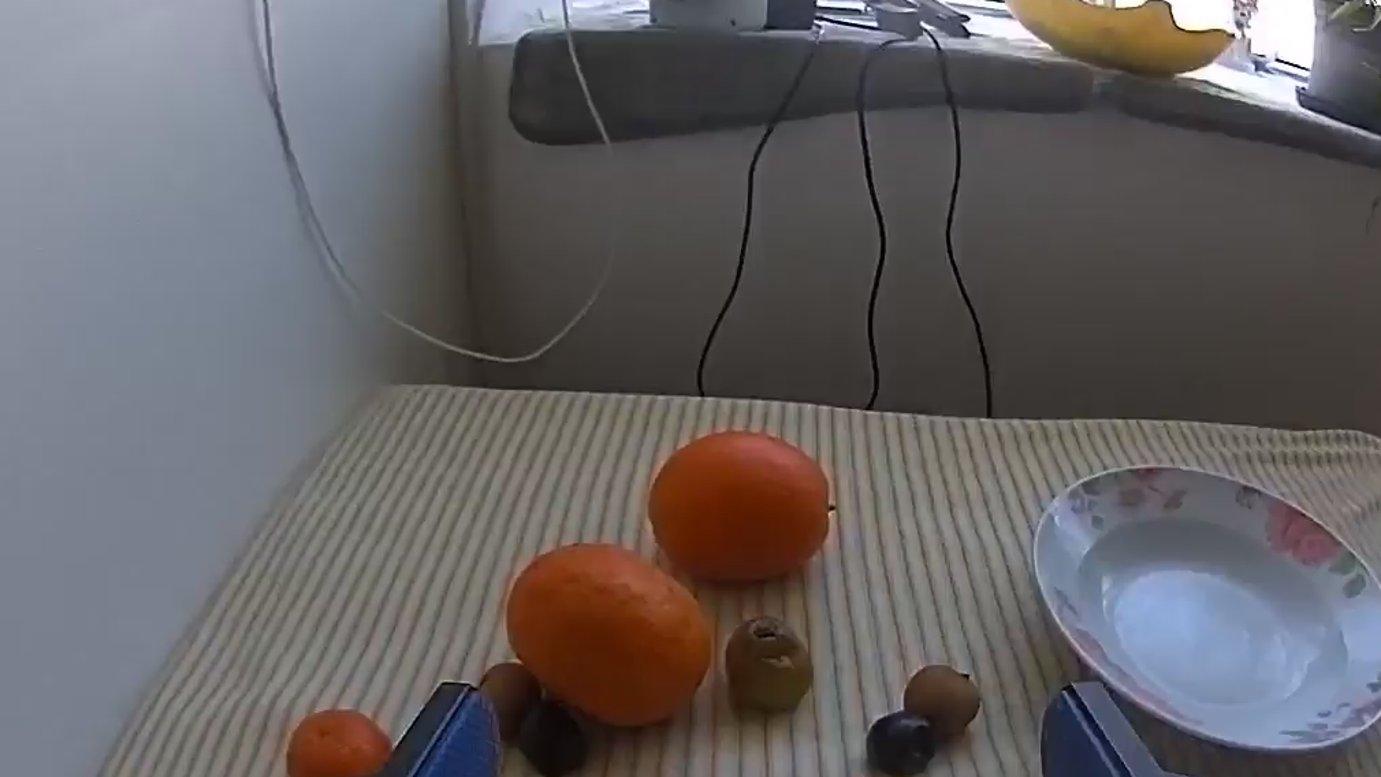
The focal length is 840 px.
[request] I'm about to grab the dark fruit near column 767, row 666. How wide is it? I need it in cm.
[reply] Maybe 3.1cm.
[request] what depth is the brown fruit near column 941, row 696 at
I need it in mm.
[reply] Somewhere near 289mm.
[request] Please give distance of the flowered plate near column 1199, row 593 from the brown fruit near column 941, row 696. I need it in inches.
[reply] The distance is about 6.1in.
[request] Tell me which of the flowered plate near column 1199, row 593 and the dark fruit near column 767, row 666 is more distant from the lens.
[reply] The flowered plate, it's more distant.
